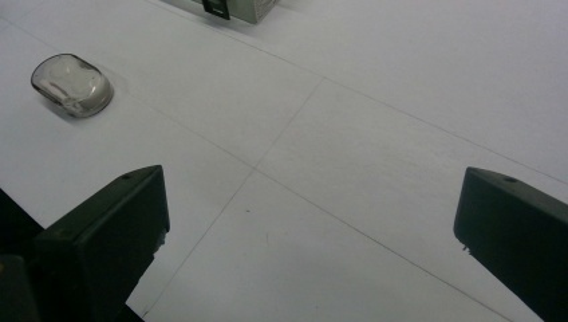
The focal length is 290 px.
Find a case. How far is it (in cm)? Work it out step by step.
Location: (71, 83)
Edge pixels: (58, 105), (88, 63)
Apparent span = √((88 - 58)² + (105 - 63)²) = 52 px
Actual span ≈ 4.1 cm
Distance from the camera = focal length × actual span / apparent span = 290 × 4.1 / 52 = 22.9 cm
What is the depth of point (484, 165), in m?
0.188
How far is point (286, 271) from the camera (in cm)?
16.8
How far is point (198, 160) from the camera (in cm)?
20.4
